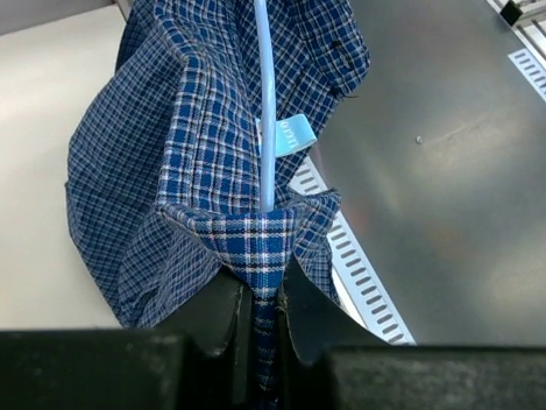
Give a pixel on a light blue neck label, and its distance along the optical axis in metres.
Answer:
(290, 135), 0.175 metres

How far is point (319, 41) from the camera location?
19.3 cm

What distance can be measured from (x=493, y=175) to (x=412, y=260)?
16.2 cm

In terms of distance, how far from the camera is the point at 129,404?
32mm

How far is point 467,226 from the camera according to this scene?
534 mm

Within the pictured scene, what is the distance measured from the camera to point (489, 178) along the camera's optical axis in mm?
563

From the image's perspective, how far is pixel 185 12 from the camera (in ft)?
0.560

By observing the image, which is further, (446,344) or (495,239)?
(495,239)

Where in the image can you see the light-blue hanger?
[268,89]

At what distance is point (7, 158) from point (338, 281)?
393mm

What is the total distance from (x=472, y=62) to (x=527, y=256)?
0.281 m

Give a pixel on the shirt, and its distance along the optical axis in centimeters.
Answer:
(197, 147), 14.3 centimeters

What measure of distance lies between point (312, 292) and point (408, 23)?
64.5 centimetres

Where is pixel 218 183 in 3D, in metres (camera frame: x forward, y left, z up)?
(0.141, 0.017, 0.007)

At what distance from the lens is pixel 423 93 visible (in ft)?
1.979

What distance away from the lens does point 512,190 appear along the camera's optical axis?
0.560 meters

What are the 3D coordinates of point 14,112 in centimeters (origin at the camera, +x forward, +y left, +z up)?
(52.7, 30.8, 11.0)

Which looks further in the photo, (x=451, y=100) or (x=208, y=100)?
(x=451, y=100)

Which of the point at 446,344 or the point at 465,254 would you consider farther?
the point at 465,254

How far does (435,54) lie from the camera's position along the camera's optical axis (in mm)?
633
